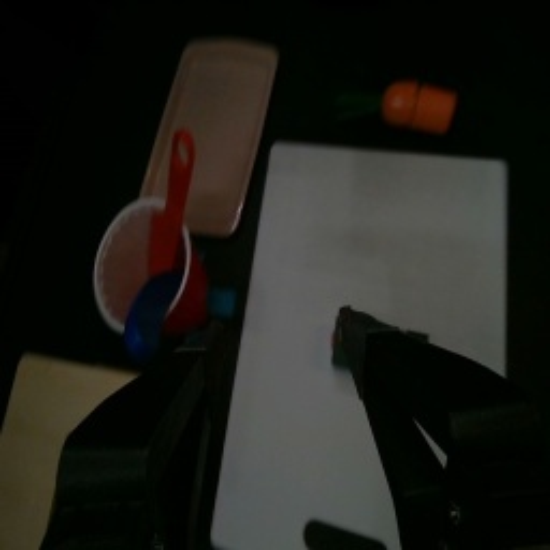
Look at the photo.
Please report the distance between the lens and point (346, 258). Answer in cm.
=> Approximately 35 centimeters.
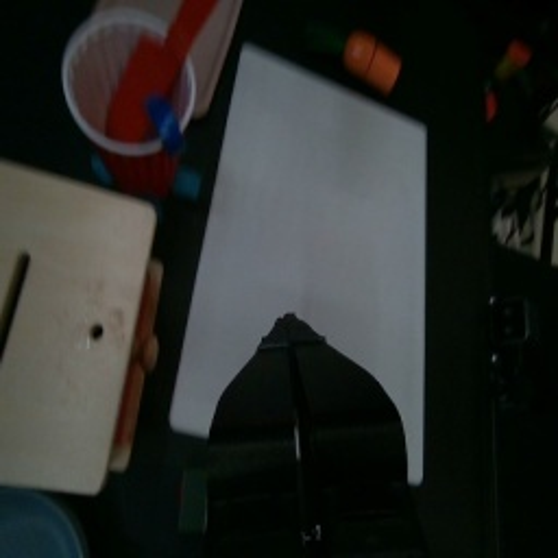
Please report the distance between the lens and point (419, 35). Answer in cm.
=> Approximately 52 centimeters.
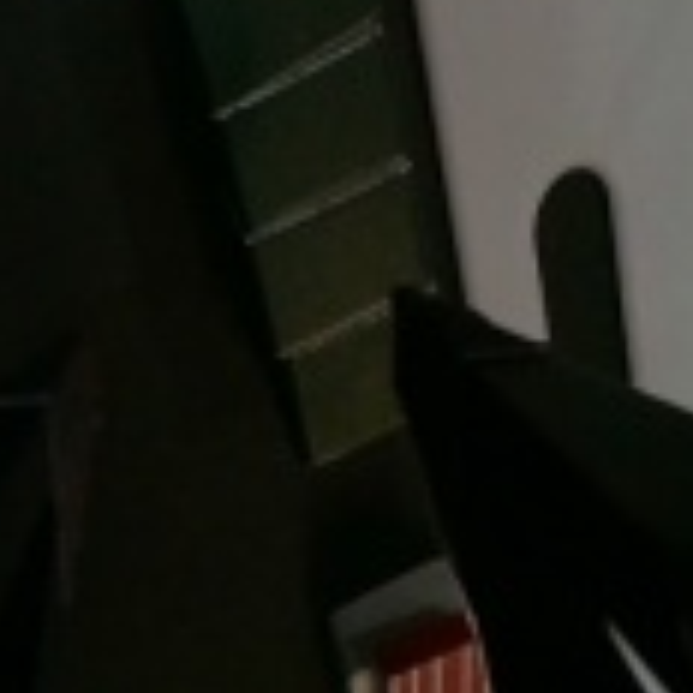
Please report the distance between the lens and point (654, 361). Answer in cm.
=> Approximately 25 centimeters.
